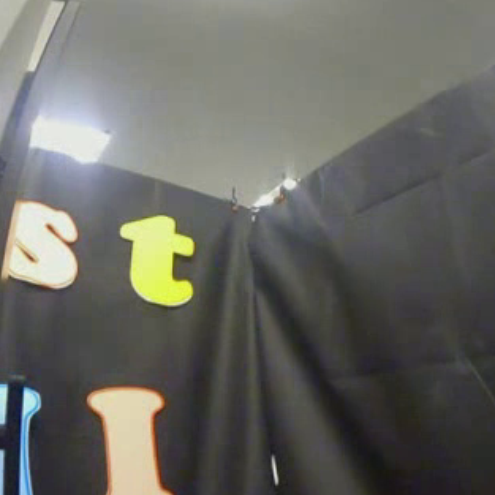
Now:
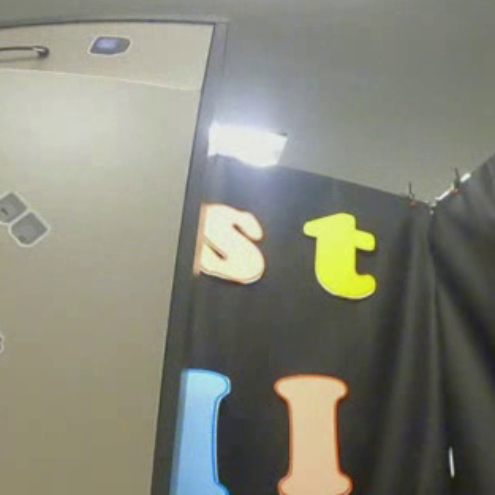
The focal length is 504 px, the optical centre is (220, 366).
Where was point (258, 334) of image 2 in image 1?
[69, 343]
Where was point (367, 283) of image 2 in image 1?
[184, 290]
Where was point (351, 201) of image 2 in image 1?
[172, 204]
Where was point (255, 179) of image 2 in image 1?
[73, 176]
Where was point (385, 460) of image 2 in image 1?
[206, 476]
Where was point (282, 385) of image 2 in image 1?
[95, 398]
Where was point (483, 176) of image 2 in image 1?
[311, 183]
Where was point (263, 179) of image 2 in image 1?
[81, 177]
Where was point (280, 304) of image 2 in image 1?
[93, 311]
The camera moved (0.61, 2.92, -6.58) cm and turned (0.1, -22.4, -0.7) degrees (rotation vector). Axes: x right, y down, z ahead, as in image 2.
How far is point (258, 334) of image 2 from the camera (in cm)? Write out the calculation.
Same point in image 1: (69, 343)
Lens distortion: too large to triangulate
Depth by eye ≈ 104.8 cm
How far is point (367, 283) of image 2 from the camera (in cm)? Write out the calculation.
Same point in image 1: (184, 290)
Lens distortion: too large to triangulate
Depth by eye ≈ 115.4 cm
